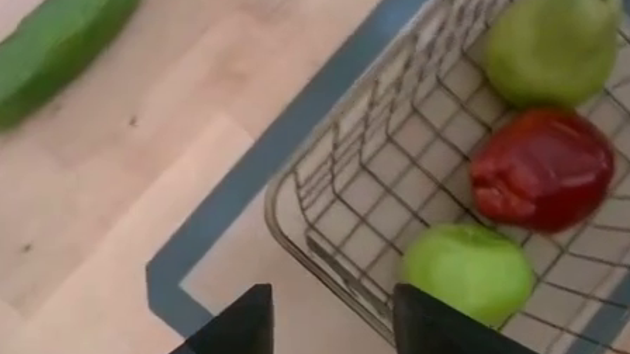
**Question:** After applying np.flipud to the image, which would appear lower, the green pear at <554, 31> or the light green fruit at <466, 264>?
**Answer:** The green pear.

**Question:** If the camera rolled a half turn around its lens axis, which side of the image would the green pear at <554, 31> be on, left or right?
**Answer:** Left.

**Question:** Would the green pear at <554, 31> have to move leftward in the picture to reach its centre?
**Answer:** Yes.

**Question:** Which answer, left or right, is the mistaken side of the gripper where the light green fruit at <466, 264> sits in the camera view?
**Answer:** Left.

